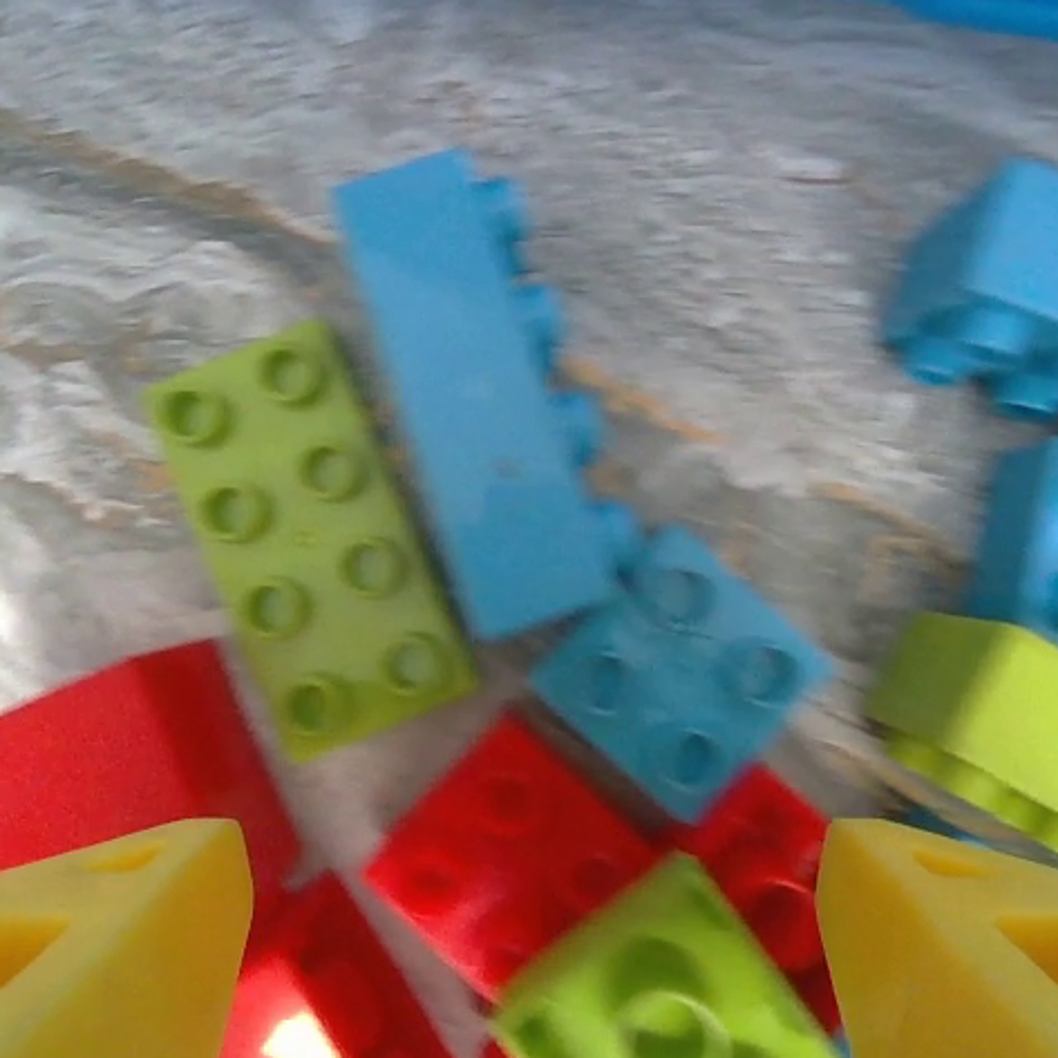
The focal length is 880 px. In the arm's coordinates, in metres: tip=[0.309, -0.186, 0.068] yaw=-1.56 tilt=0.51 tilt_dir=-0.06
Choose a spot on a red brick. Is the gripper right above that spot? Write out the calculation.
Red brick: at (511, 862)
Going straight down, the gripper lands at: (525, 803)
Offset right in the picture ≈ -0.002 m
Offset up in the picture ≈ -0.008 m
Picture right, in the arm's axes = (cos(yaw), sin(yaw)) = (cos(-1.56), sin(-1.56)) = (0.011, -1.000)
Picture up, in the arm's axes = (-sin(yaw), cos(yaw)) = (1.000, 0.011)
Move = offset right × picture right + offset up × picture up = -0.002 × (0.011, -1.000) + (-0.008) × (1.000, 0.011) = (-0.008, 0.002) m
Goal = tip + move = (0.309, -0.186) + (-0.008, 0.002) = (0.301, -0.184) m
Distance to move = √((-0.008)² + 0.002²) = 0.008 m
Lined up (within 0.02 m)? 0.008 < 0.02, so yes
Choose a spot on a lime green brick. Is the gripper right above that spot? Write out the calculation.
Lime green brick: at (656, 1003)
Going straight down, the gripper lands at: (525, 803)
Offset right in the picture ≈ 0.016 m
Offset up in the picture ≈ -0.021 m
Picture right, in the arm's axes = (cos(yaw), sin(yaw)) = (cos(-1.56), sin(-1.56)) = (0.011, -1.000)
Picture up, in the arm's axes = (-sin(yaw), cos(yaw)) = (1.000, 0.011)
Move = offset right × picture right + offset up × picture up = 0.016 × (0.011, -1.000) + (-0.021) × (1.000, 0.011) = (-0.021, -0.016) m
Goal = tip + move = (0.309, -0.186) + (-0.021, -0.016) = (0.288, -0.202) m
Distance to move = √((-0.021)² + (-0.016)²) = 0.026 m
Lined up (within 0.02 m)? 0.026 ≥ 0.02, so no
